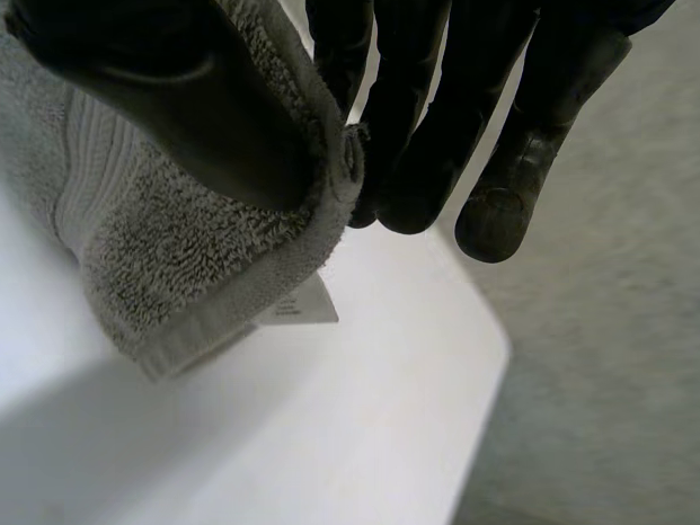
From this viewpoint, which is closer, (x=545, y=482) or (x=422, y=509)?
(x=422, y=509)

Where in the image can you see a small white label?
[298, 304]

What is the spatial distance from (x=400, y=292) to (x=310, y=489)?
0.943 ft

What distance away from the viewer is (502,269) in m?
0.747

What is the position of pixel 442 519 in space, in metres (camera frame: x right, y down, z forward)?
(0.092, 0.258, 0.442)

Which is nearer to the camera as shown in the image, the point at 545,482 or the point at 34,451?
the point at 34,451

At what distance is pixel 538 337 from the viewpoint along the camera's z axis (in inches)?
29.63

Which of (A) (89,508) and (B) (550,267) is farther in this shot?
(B) (550,267)

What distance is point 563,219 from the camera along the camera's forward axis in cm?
67.4

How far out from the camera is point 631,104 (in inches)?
23.13

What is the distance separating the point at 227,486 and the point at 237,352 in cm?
9.5

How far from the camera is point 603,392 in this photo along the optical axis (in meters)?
0.728

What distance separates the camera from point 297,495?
33.0cm

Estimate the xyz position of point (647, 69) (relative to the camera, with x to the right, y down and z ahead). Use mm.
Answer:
(384, -250, 568)

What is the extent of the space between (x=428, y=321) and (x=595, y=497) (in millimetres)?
529

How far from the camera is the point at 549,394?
0.776 meters

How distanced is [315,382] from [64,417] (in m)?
0.192

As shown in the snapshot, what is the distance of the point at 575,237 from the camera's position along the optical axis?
2.210 ft
